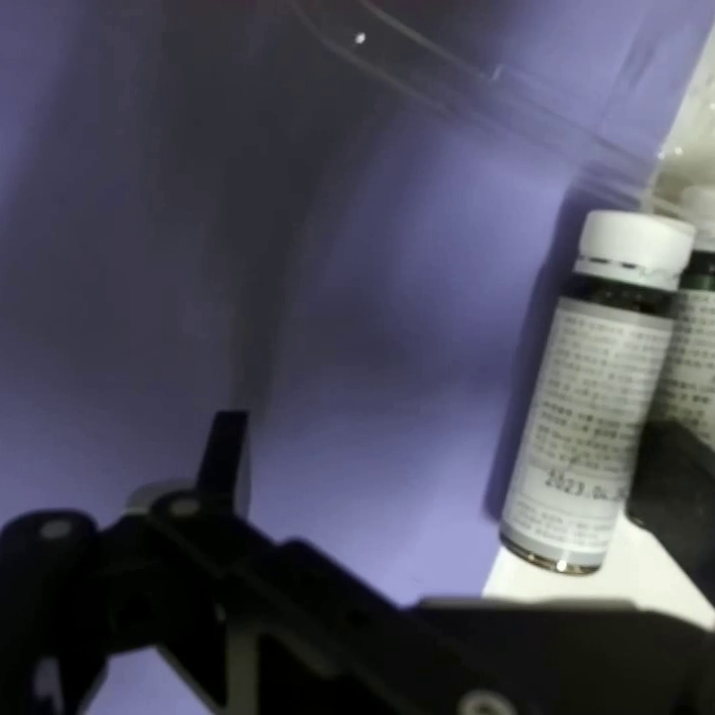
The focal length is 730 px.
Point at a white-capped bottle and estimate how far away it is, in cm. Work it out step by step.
Pixel: (588, 418)
Edge pixels: (544, 568), (644, 213)
Span in the image = √((644 - 544)² + (568 - 213)²) = 369 px
Physical span ≈ 8.1 cm
Depth = focal length · physical span / span in the image = 730 · 8.1 / 369 = 16.0 cm
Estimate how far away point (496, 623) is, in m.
0.093
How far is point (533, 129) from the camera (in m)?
0.164
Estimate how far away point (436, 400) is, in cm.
17.4
